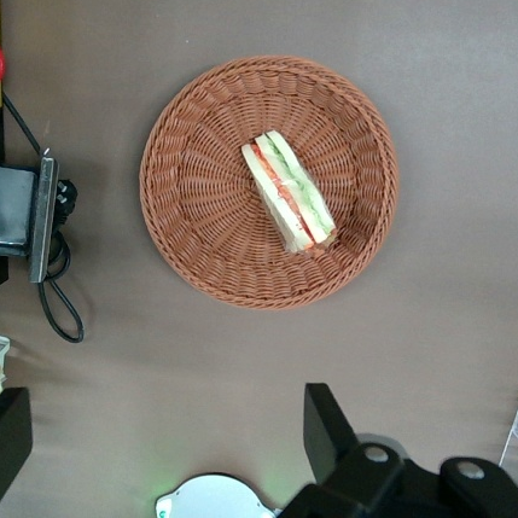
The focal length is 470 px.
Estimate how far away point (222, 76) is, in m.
0.504
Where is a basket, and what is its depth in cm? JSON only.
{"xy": [209, 225], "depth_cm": 59.5}
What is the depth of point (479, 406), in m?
0.660
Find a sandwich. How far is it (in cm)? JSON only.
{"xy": [292, 198], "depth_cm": 49.3}
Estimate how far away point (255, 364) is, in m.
0.664
